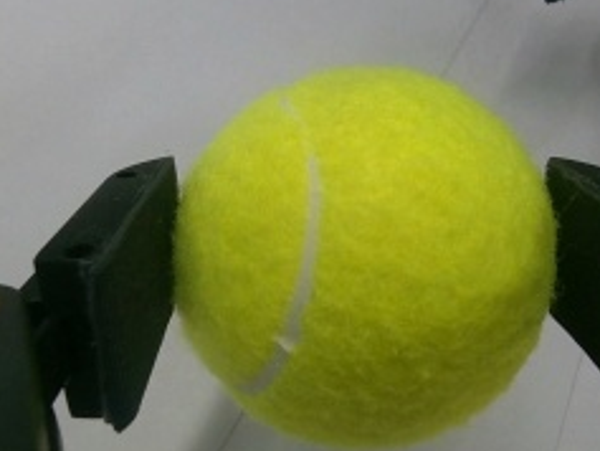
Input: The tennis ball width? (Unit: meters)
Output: About 0.07 m.
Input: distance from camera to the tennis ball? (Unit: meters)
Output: Its depth is about 0.08 m.
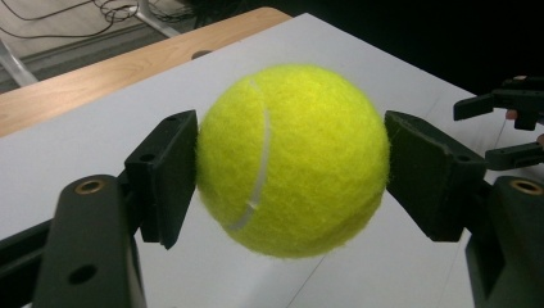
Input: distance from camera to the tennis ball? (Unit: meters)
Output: Its depth is about 0.08 m.
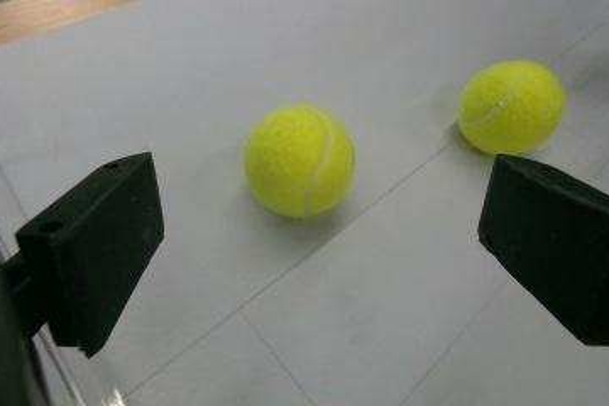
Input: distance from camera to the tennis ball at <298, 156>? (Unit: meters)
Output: Its depth is about 0.19 m.
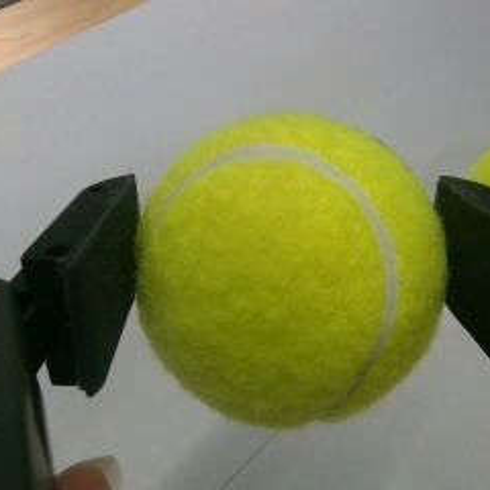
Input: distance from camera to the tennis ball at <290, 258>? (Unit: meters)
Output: Its depth is about 0.08 m.
